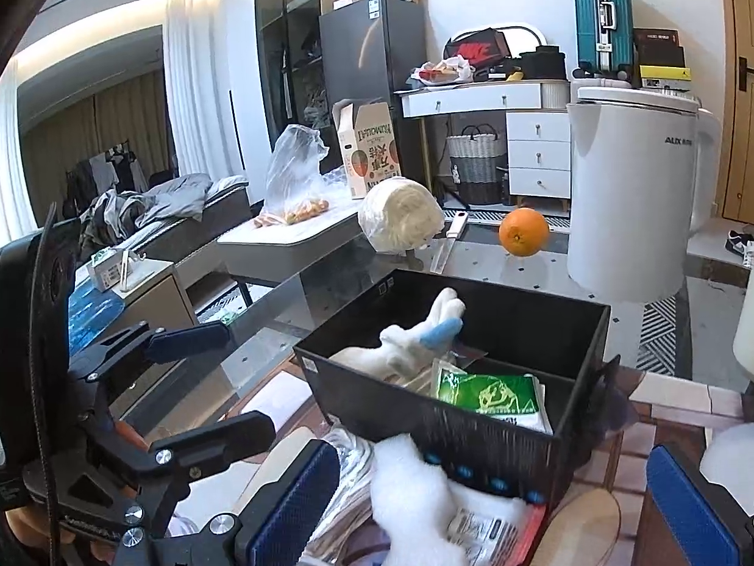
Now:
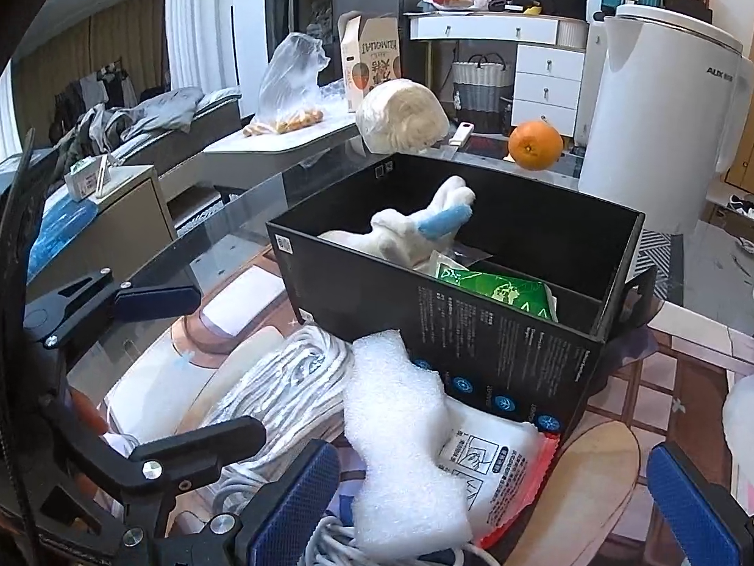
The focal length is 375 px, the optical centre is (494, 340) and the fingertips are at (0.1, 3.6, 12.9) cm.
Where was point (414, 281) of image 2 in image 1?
[416, 399]
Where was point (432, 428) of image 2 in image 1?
[439, 511]
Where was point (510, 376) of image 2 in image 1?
[499, 464]
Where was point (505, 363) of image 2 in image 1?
[493, 456]
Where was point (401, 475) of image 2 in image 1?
[417, 544]
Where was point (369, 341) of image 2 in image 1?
[386, 443]
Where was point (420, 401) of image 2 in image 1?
[429, 490]
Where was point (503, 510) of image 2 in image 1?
out of view
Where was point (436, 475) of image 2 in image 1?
[444, 543]
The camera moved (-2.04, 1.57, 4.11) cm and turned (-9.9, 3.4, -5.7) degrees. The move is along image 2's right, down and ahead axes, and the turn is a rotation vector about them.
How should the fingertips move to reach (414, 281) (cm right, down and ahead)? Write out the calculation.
In image 1: (416, 399)
Lens distortion: small
Corrected for the turn = (416, 399) rotated by (9.9, -3.4, 5.7) degrees = (391, 325)
Parallax in y = 325 - 281 = 44 px
Pixels from centre = 325 - 340 = -15 px
Depth = (focal length * move down - pixels from centre * move ahead) / parallax = (375 * 1.57 - (-15) * 4.11) / 44 = (588.75 - (-61.65)) / 44 = 650.4 / 44 = 14.8 cm
Right of the camera = (x - centre x) * depth / focal length = (414 - 494) * 14.8 / 375 = -3.2 cm
Down from the camera = (y - centre y) * depth / focal length = (281 - 340) * 14.8 / 375 = -2.3 cm
From the fingertips = (right, down, depth) - fingertips = (-3.2, -2.3, 14.8) - (0.1, 3.6, 12.9) = (-3.3, -5.9, 1.9) cm
If I closed now, would that point be between the fingertips? no
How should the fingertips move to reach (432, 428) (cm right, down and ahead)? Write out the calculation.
In image 1: (439, 511)
Lens distortion: too large to triangulate
Depth: about 12.8 cm
Right of the camera = (x - centre x) * depth / focal length = (432 - 494) * 12.8 / 375 = -2.1 cm
Down from the camera = (y - centre y) * depth / focal length = (428 - 340) * 12.8 / 375 = 3.0 cm
From the fingertips = (right, down, depth) - fingertips = (-2.1, 3.0, 12.8) - (0.1, 3.6, 12.9) = (-2.2, -0.6, -0.1) cm
If I closed now, would that point be between the fingertips? maybe
